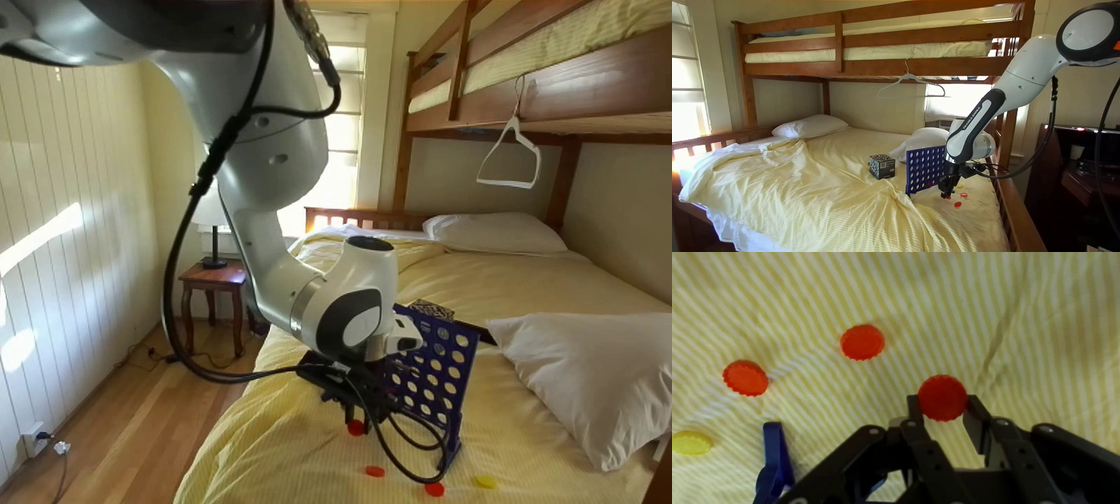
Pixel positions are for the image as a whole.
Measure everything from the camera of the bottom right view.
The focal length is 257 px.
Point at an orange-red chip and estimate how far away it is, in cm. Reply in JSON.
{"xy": [943, 394], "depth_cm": 15.1}
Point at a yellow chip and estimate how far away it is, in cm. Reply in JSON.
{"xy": [691, 443], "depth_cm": 23.3}
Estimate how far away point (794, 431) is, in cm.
24.0
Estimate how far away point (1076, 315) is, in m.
0.162
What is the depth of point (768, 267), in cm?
16.3
